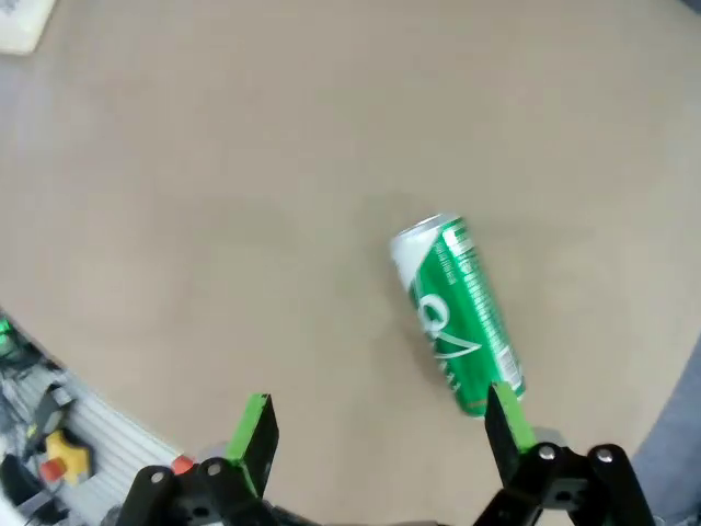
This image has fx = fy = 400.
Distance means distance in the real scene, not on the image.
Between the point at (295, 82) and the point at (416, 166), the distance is 12.0 cm.
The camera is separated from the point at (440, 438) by 30.0 cm.
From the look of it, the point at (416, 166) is 28.0 cm from the camera.
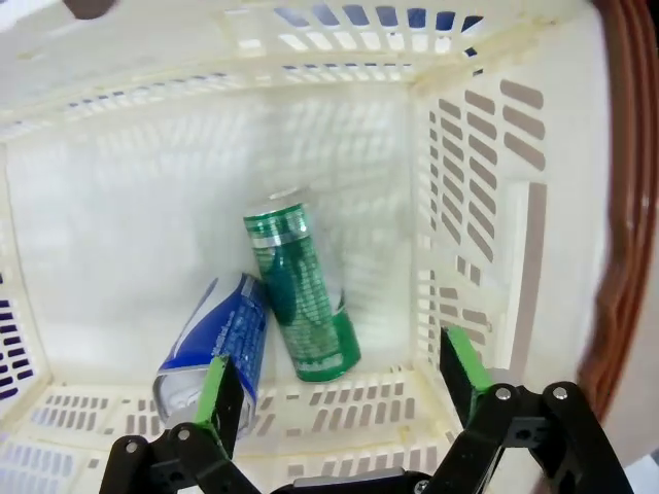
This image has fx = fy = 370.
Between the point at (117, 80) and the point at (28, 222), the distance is 19.1 cm.
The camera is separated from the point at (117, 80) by 15.7 cm.
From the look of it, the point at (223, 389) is 12.2 cm from the camera.
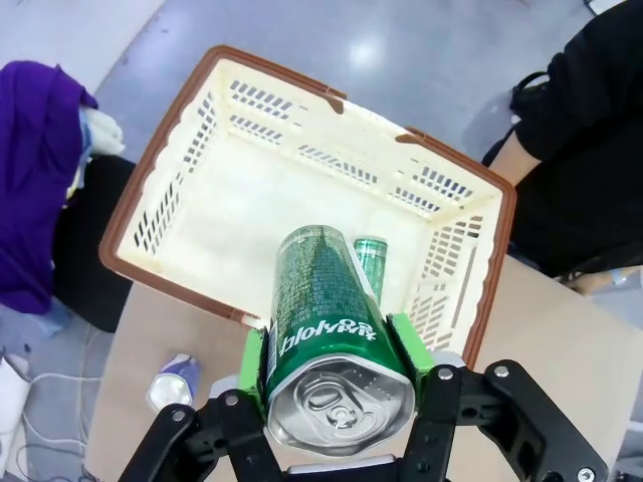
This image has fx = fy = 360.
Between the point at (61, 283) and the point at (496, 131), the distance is 198.6 cm.
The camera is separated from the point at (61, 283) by 83.8 cm.
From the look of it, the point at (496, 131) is 169.5 cm from the camera.
